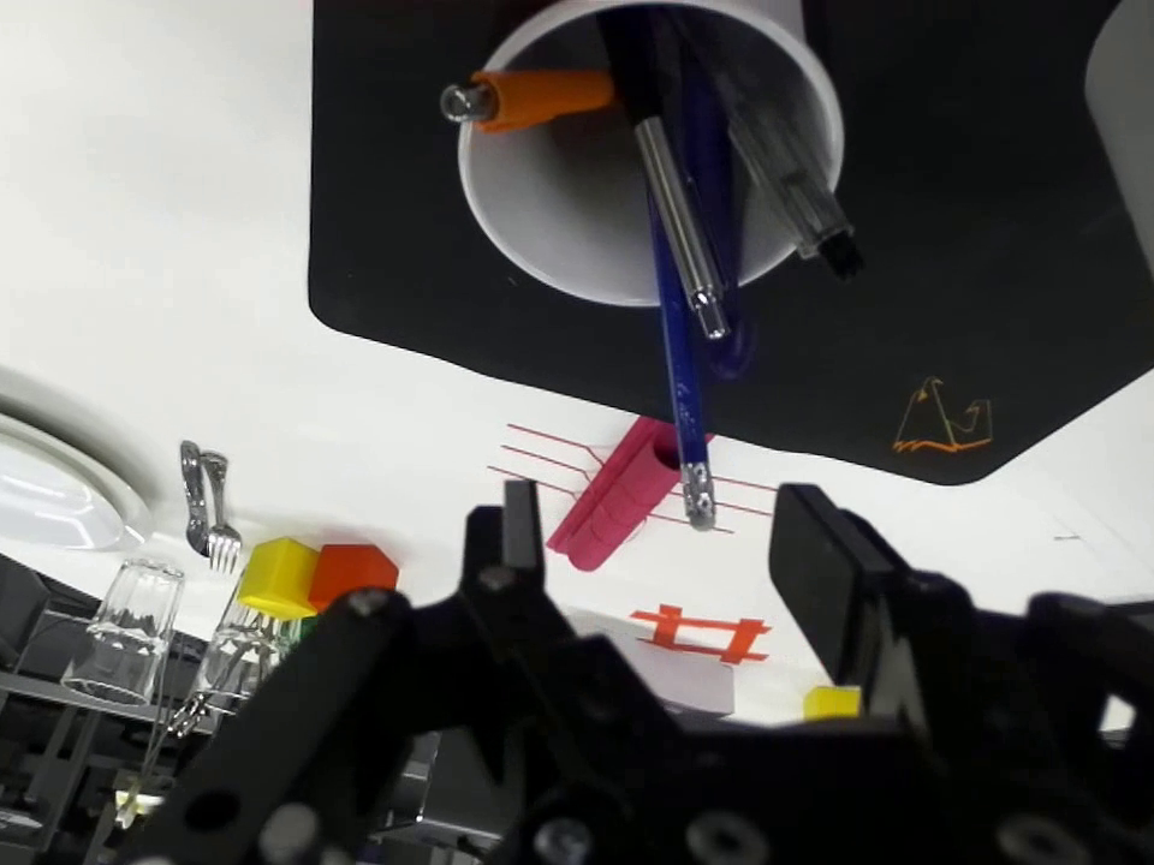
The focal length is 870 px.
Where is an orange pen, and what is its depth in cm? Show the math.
Pixel: (546, 97)
Opposite edges: (528, 70), (529, 127)
Apparent size = √((529 − 528)² + (127 − 70)²) = 57 px
Real size ≈ 1.2 cm
Distance = focal length × real size ÷ apparent size = 870 × 1.2 ÷ 57 = 18.3 cm
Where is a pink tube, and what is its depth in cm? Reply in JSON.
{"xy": [618, 500], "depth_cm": 52.3}
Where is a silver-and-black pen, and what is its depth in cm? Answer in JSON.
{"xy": [674, 203], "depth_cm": 22.1}
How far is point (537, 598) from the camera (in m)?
0.12
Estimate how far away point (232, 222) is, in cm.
40.0
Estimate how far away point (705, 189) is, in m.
0.23
